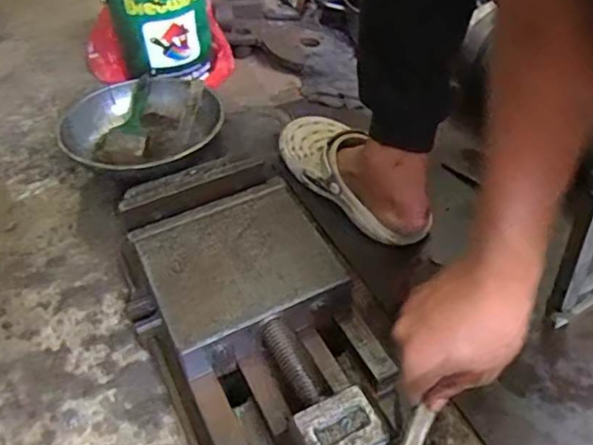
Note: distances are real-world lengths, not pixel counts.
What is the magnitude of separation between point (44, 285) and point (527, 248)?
0.620m

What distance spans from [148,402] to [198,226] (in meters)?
0.192

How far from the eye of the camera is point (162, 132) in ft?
3.263

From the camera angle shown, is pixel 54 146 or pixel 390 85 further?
pixel 54 146

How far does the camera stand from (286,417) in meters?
0.516

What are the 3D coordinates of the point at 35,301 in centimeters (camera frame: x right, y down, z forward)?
(-32.3, 9.8, 73.9)

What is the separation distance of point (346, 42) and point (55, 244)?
685 millimetres

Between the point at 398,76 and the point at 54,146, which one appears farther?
the point at 54,146

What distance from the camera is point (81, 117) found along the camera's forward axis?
1.001m

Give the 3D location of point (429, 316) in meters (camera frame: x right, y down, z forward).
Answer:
(0.091, 0.063, 0.390)

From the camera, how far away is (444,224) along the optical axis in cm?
79.8

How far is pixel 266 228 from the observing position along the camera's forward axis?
0.628 metres

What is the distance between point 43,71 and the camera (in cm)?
122.9

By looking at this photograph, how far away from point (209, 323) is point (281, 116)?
20.43 inches

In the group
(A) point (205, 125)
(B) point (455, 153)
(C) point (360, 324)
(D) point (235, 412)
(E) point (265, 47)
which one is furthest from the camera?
(E) point (265, 47)

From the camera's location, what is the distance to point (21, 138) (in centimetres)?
103.4

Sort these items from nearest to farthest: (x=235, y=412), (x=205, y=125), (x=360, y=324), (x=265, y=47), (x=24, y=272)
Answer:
(x=235, y=412) < (x=360, y=324) < (x=24, y=272) < (x=205, y=125) < (x=265, y=47)

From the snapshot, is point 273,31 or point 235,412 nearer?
point 235,412

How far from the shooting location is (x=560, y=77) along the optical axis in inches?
12.86

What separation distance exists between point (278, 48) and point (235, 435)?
84.1 centimetres

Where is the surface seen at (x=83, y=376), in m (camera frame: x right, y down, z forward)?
(-0.234, 0.169, 0.657)

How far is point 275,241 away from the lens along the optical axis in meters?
0.612

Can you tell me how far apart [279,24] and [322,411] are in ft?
3.130
